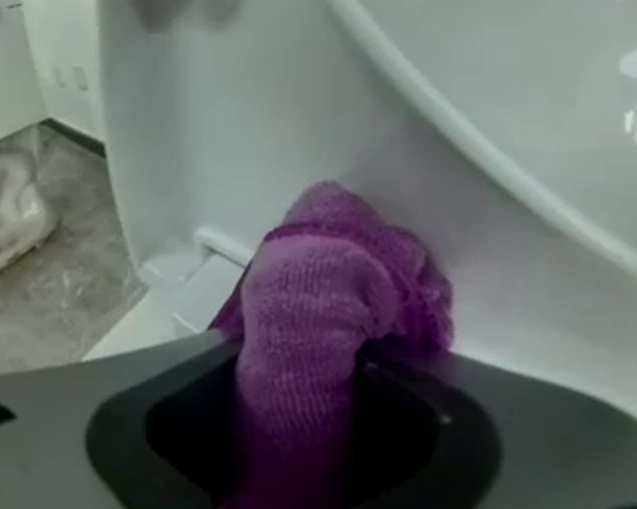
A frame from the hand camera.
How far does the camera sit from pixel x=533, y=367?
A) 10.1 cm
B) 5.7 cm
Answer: A
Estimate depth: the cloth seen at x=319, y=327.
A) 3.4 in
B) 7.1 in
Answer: A
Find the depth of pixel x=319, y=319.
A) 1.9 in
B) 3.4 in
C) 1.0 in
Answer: B
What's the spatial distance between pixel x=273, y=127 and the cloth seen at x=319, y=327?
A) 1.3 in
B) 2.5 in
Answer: B
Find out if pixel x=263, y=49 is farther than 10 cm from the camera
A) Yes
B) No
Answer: B
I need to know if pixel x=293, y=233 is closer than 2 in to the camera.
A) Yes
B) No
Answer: B
